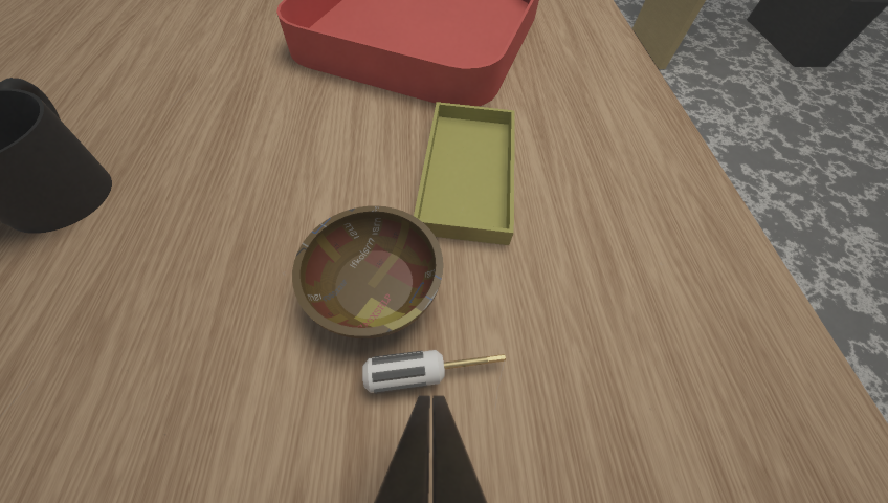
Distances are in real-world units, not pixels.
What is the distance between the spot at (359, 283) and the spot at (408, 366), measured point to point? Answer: ~6.3 centimeters
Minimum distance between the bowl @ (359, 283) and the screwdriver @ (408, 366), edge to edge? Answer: ~1.0 centimeters
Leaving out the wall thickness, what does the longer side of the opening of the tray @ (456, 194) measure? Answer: ~12.2 centimeters
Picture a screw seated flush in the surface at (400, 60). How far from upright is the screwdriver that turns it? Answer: ~89°
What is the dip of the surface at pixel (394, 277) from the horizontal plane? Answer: ~0°
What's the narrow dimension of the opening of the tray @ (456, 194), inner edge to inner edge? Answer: ~6.1 centimeters
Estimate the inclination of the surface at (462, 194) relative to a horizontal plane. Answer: ~0°
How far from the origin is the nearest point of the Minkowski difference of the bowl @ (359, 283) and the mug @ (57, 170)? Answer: ~16.1 centimeters
